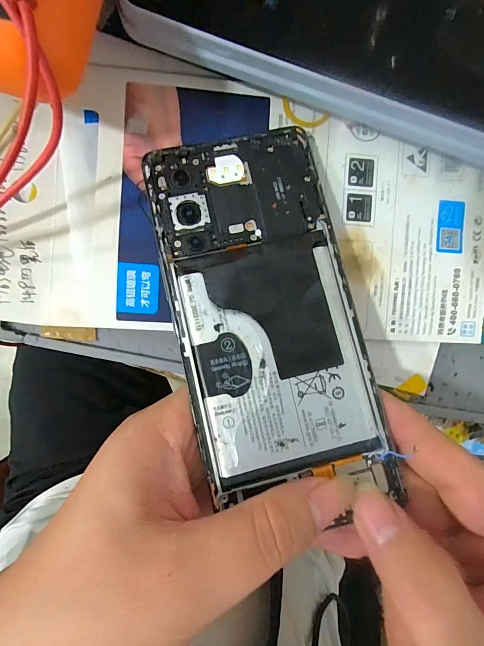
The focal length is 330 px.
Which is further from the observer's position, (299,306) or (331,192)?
(331,192)

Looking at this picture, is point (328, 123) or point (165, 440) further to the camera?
point (328, 123)

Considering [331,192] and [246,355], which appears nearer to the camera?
[246,355]

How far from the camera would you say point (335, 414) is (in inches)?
5.13

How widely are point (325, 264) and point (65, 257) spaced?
11.3cm

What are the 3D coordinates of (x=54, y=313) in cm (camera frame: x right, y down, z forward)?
(-8.2, -0.4, 14.5)

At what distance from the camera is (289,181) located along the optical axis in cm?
14.3

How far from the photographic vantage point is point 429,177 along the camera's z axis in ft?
0.521

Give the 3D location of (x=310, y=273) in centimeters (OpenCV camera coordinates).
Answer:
(2.8, -2.0, 13.6)

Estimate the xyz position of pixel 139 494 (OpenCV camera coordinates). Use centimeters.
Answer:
(-3.3, 5.6, 10.8)

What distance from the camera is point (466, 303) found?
0.535 feet

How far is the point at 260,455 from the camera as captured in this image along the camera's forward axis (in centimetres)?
12.6

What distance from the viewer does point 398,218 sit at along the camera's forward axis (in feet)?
0.522

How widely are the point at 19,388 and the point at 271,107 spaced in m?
0.405

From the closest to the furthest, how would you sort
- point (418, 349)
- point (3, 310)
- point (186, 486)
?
point (186, 486) < point (3, 310) < point (418, 349)

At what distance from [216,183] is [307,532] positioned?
0.136 meters

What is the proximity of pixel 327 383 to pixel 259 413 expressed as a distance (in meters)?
0.030

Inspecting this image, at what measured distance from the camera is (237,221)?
0.139 m

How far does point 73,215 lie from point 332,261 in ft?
0.373

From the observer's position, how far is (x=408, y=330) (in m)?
0.162

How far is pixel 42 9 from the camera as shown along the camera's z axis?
0.305 feet

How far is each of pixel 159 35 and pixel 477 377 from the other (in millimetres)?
221

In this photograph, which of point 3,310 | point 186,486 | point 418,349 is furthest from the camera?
point 418,349
